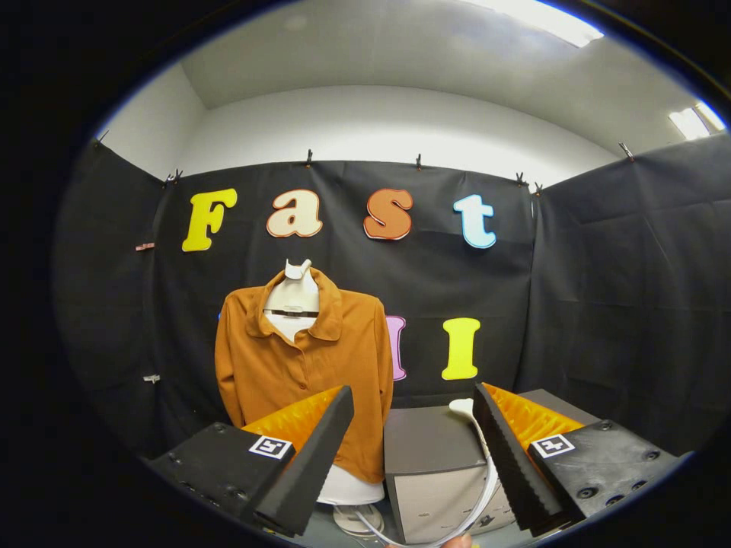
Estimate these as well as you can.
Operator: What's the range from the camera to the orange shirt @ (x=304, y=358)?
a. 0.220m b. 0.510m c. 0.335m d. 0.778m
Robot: b
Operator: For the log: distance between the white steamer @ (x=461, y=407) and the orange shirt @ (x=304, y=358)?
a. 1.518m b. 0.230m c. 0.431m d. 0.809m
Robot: c
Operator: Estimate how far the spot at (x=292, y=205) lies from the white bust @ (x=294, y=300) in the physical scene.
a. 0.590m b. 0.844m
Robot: a
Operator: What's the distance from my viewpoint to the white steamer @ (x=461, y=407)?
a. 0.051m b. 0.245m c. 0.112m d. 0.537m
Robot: d
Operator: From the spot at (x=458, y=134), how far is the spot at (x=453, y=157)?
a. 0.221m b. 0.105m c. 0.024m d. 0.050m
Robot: a
